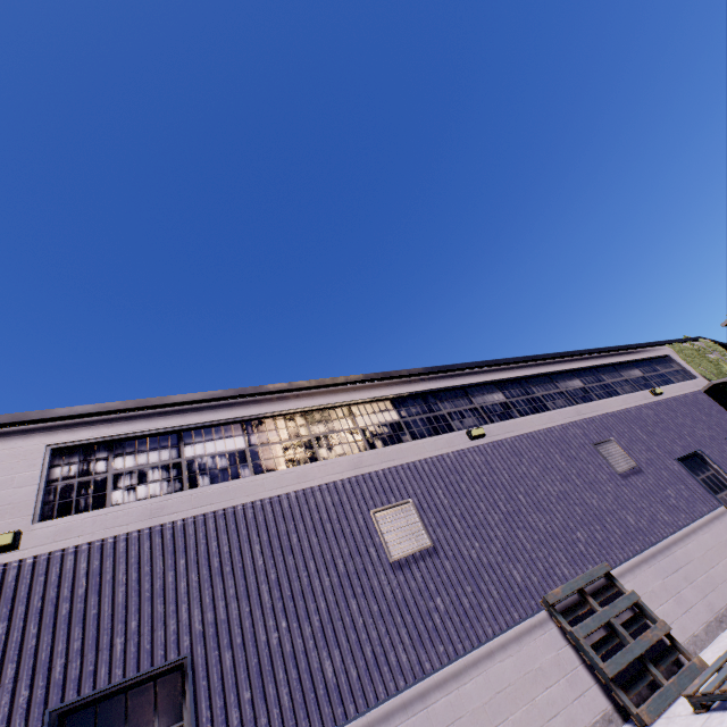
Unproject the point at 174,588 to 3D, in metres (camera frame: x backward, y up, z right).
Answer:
(-5.61, -3.48, -2.92)

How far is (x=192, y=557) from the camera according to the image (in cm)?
597

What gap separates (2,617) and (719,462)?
17.6m

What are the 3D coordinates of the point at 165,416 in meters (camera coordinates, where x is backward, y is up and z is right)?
(-7.65, -1.11, -4.17)

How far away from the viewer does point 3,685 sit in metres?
4.48

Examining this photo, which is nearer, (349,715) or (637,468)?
(349,715)

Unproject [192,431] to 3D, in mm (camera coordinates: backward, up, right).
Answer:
(-7738, -1439, -3639)

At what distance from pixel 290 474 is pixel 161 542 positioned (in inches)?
95.9

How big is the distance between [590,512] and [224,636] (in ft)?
27.2

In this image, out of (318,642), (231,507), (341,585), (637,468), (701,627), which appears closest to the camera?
(318,642)

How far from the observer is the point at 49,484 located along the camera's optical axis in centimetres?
631

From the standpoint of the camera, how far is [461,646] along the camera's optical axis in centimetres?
607

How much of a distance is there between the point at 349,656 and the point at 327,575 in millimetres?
1163

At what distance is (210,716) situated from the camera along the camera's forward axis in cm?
475

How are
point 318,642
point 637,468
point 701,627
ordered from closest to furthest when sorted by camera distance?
point 318,642
point 701,627
point 637,468

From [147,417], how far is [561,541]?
931 cm

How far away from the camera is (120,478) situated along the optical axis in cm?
668

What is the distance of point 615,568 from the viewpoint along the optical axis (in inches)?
309

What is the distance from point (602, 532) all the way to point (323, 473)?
21.9 feet

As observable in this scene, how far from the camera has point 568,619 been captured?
264 inches

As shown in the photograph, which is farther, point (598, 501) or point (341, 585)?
point (598, 501)

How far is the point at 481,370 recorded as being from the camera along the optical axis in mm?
11766

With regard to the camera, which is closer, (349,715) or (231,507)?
(349,715)
